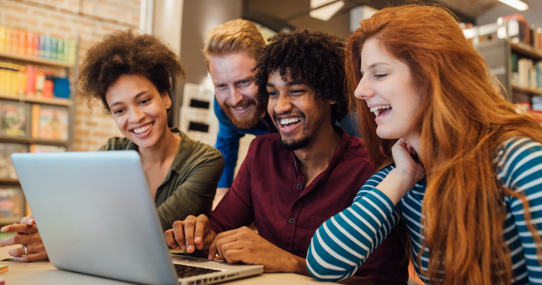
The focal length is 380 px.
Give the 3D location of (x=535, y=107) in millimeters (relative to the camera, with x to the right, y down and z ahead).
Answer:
(2960, -392, 4211)

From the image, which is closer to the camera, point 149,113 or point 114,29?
point 149,113

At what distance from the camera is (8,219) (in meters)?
3.77

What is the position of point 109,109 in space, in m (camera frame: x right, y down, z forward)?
(-0.78, -0.16, 1.81)

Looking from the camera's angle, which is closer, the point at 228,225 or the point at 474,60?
the point at 474,60

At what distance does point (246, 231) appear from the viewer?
3.46ft

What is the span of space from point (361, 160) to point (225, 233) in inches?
22.3

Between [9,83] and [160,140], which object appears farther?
[9,83]

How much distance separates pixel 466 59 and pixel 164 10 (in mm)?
3514

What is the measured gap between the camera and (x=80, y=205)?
2.45 feet

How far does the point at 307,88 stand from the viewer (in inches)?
56.6

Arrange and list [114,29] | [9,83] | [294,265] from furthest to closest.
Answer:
[114,29] > [9,83] > [294,265]

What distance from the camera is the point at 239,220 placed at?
1.45m

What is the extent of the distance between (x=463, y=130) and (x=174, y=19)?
327 centimetres

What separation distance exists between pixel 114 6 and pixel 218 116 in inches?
131

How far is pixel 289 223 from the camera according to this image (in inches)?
51.8

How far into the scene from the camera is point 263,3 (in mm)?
2977

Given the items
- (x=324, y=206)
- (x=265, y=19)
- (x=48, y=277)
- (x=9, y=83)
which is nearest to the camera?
(x=48, y=277)

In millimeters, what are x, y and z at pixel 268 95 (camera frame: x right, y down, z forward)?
(-9, -207, 1650)

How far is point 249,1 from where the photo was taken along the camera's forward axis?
3.09m

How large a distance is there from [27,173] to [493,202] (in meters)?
1.01

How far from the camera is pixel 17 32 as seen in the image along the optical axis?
387cm

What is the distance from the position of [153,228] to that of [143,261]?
9 cm
